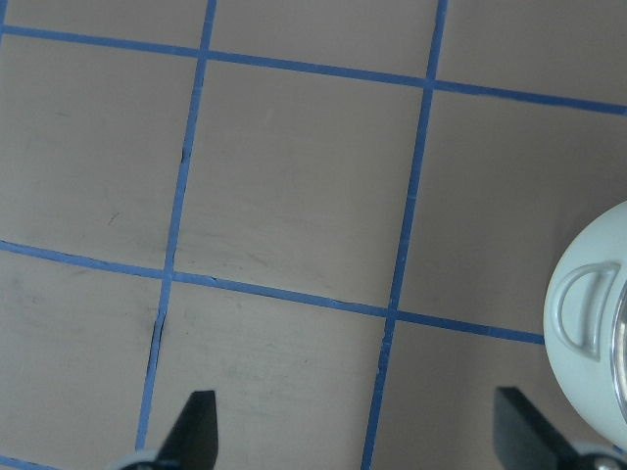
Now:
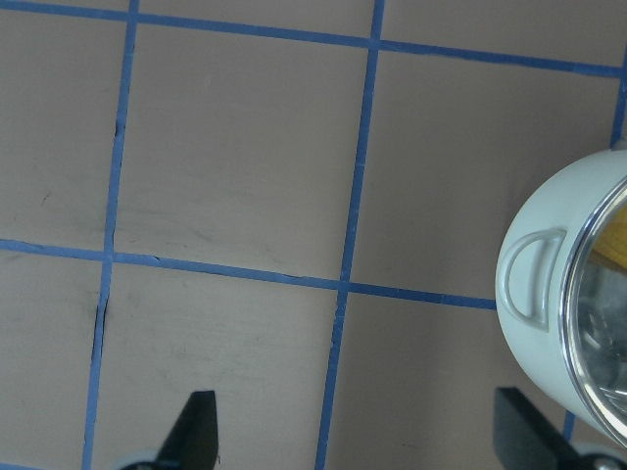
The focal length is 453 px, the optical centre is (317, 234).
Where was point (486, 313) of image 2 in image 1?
[533, 347]
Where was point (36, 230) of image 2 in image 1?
[103, 248]
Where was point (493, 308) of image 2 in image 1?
[540, 342]
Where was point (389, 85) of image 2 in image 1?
[442, 123]
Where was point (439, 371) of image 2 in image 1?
[484, 403]
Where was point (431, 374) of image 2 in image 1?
[476, 405]
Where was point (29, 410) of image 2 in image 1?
[85, 419]
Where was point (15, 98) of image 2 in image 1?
[91, 125]
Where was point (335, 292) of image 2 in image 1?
[383, 319]
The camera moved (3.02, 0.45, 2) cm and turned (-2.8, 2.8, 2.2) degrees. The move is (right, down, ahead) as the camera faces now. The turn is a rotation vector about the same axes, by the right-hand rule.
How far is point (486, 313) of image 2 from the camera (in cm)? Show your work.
Same point in image 1: (533, 347)
Lens distortion: small
Without the rotation = (533, 347) rotated by (2.8, -2.8, -2.2) degrees = (508, 314)
Disparity in x = 508 - 486 = 22 px
Pixels from centre = 508 - 317 = 191 px
Depth = (focal length * move right - pixels from centre * move ahead) / disparity = (453 * 3.02 - 191 * 2) / 22 = (1368.06 - 382) / 22 = 986.06 / 22 = 44.8 cm
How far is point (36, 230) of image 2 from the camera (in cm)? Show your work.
Same point in image 1: (103, 248)
Lens distortion: small
Without the rotation = (103, 248) rotated by (2.8, -2.8, -2.2) degrees = (76, 235)
Disparity in x = 76 - 36 = 40 px
Pixels from centre = 76 - 317 = -241 px
Depth = (focal length * move right - pixels from centre * move ahead) / disparity = (453 * 3.02 - (-241) * 2) / 40 = (1368.06 - (-482)) / 40 = 1850.06 / 40 = 46.3 cm
